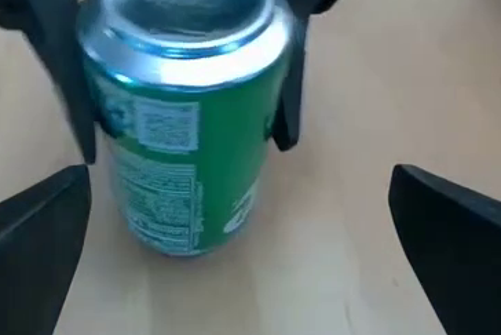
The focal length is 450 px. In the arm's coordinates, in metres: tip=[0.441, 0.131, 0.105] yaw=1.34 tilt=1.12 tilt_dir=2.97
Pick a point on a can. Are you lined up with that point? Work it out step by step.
Can: at (183, 130)
Spot straight below the gripper: (263, 331)
Offset right in the picture: about -0.017 m
Offset up in the picture: about 0.024 m
Picture right, in the arm's axes = (cos(yaw), sin(yaw)) = (cos(1.34), sin(1.34)) = (0.229, 0.973)
Picture up, in the arm's axes = (-sin(yaw), cos(yaw)) = (-0.973, 0.229)
Move = offset right * picture right + offset up * picture up = -0.017 * (0.229, 0.973) + 0.024 * (-0.973, 0.229) = (-0.027, -0.011) m
Target = tip + move = (0.441, 0.131) + (-0.027, -0.011) = (0.414, 0.120) m
Length of the move = sqrt((-0.027)^2 + (-0.011)^2) = 0.029 m
Lined up (within 0.02 m)? 0.029 >= 0.02, so no
